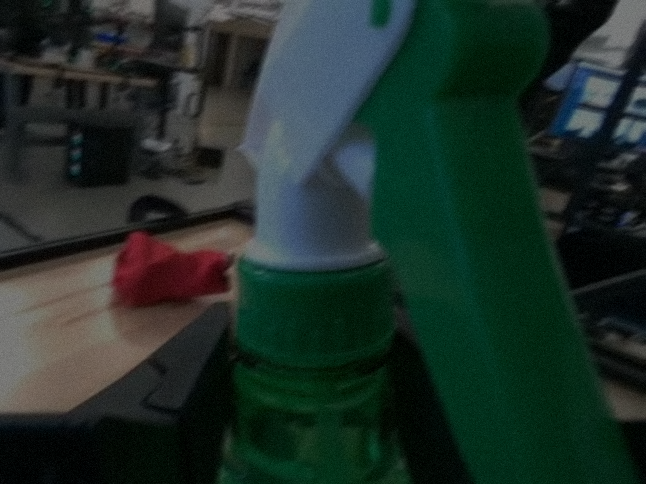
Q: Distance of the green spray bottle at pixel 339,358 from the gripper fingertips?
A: 3.3 cm
